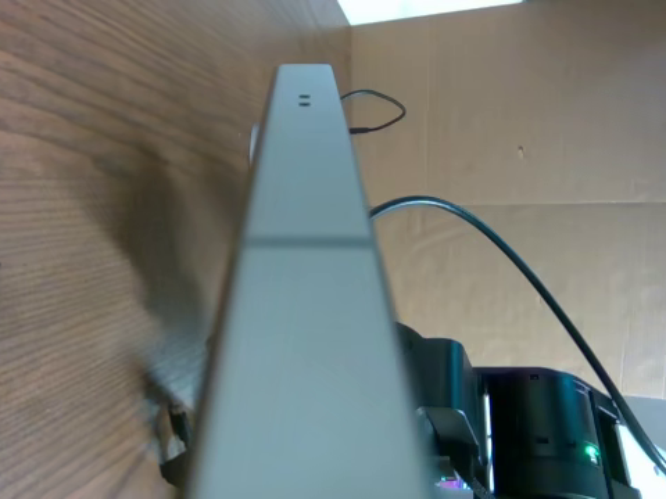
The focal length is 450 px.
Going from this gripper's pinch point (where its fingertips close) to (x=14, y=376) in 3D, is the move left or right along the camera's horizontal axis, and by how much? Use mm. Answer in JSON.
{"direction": "left", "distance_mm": 144}

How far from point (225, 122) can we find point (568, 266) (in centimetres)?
84.4

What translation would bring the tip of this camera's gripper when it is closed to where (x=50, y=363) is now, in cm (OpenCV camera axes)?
(-13.9, 2.5, 12.8)

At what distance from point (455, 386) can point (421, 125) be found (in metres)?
0.886

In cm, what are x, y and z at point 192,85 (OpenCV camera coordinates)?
(-11.4, -13.2, 35.7)

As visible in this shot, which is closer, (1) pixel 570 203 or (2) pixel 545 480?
(2) pixel 545 480

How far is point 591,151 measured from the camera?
941mm

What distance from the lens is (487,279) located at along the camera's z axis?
3.350ft

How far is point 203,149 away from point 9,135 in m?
0.186

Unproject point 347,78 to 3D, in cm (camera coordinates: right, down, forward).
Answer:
(3.1, -37.9, 99.9)

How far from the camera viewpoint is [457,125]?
3.279 ft

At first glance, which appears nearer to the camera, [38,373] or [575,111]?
[38,373]

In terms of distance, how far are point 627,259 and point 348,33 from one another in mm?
765

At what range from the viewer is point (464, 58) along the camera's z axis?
0.979 metres

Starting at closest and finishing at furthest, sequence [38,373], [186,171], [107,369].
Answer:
[38,373] < [107,369] < [186,171]

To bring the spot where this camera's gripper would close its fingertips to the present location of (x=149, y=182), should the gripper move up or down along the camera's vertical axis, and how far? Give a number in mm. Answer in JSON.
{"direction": "up", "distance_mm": 80}

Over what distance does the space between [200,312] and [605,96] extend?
3.027 feet

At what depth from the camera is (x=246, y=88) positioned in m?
0.461

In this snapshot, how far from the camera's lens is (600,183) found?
0.947 m

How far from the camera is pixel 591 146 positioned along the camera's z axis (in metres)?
0.939

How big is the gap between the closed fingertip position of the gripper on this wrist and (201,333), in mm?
305

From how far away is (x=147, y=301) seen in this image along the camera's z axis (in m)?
0.303

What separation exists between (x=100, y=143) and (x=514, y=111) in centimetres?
90.8

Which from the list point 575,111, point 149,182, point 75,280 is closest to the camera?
point 75,280

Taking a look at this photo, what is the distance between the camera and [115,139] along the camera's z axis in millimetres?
269

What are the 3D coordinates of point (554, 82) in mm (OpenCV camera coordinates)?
(451, -342, 939)

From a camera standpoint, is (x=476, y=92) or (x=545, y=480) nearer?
(x=545, y=480)
